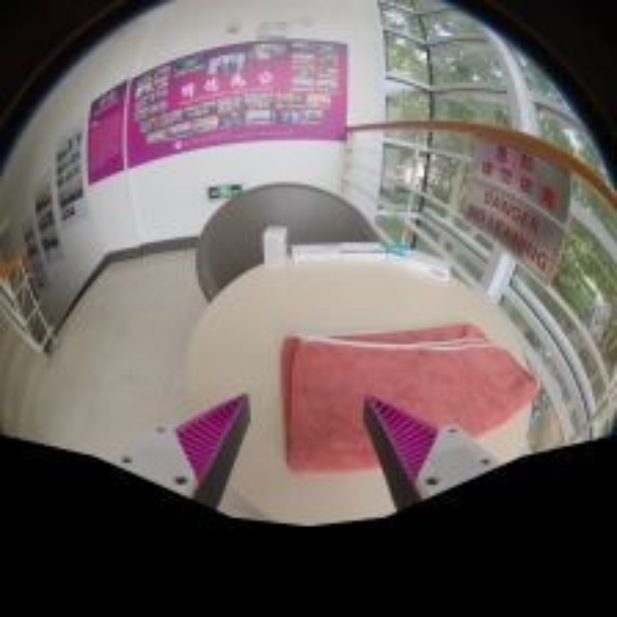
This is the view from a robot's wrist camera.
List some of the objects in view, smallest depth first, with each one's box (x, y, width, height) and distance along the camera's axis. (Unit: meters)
1. red towel: [281, 325, 259, 146], 0.266 m
2. small white box: [264, 226, 22, 41], 0.464 m
3. small white box: [388, 248, 64, 33], 0.517 m
4. small white box: [292, 242, 50, 20], 0.521 m
5. small white box: [342, 242, 44, 20], 0.527 m
6. gray chair: [196, 185, 181, 115], 0.966 m
7. green exit sign: [209, 185, 33, 16], 2.018 m

